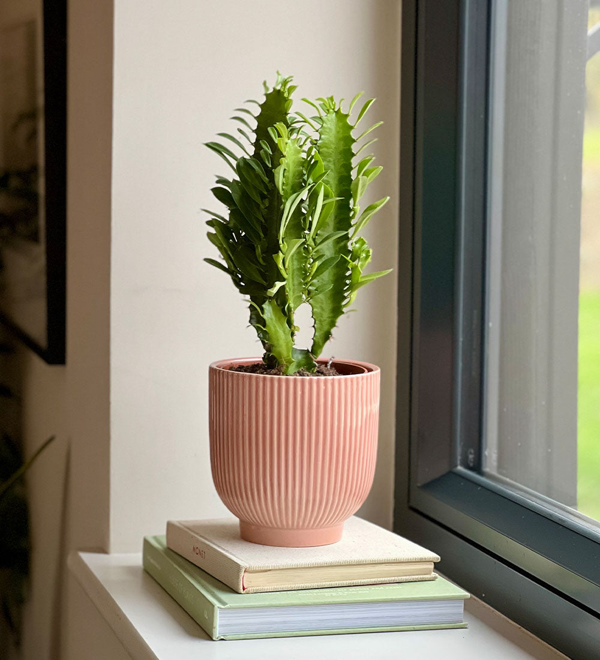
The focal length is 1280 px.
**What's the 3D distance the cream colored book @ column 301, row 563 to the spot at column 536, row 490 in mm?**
243

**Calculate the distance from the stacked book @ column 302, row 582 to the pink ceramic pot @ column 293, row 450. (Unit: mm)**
104

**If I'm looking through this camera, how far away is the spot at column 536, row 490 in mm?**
1125

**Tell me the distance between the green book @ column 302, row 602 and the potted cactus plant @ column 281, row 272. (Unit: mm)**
257

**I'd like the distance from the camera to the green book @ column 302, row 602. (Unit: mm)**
990

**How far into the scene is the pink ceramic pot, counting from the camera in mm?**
1015

